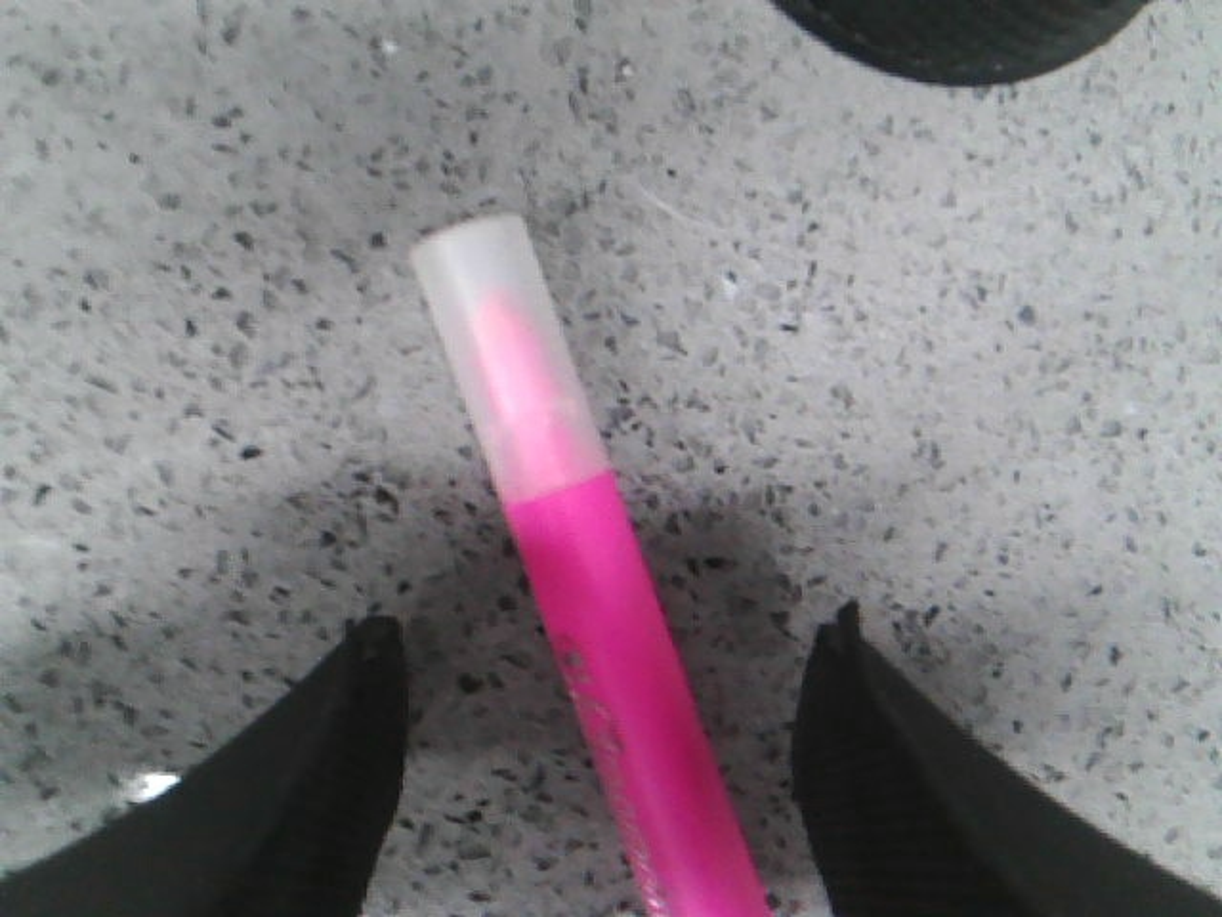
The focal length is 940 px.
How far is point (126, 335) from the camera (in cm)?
12.0
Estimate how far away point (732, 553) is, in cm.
13.4
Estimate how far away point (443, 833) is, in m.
0.127
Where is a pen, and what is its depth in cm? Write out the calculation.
Pixel: (478, 268)
Edge pixels: (535, 597), (641, 559)
Apparent span = sqrt((641 - 535)^2 + (597 - 559)^2) = 113 px
Physical span: about 1.4 cm
Distance = focal length * physical span / apparent span = 940 * 1.4 / 113 = 11.6 cm
